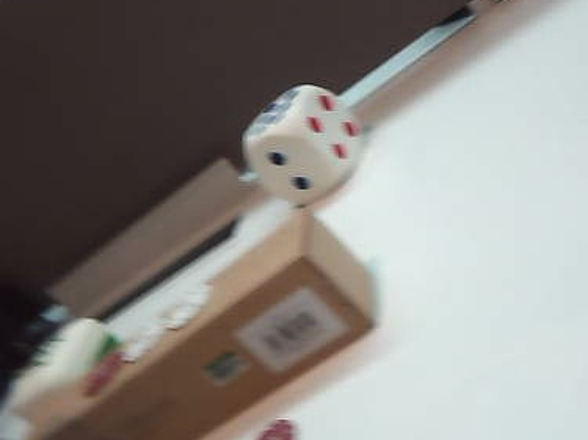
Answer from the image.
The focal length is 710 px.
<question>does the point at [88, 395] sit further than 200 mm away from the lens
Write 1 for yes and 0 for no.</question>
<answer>1</answer>
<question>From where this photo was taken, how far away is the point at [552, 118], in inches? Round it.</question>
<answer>18 in.</answer>
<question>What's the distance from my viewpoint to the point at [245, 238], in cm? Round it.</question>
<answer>73 cm.</answer>
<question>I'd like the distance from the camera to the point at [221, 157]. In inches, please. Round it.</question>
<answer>34 in.</answer>
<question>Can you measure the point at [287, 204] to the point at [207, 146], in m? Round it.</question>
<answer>0.18 m.</answer>
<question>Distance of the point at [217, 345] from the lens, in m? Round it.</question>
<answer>0.45 m.</answer>
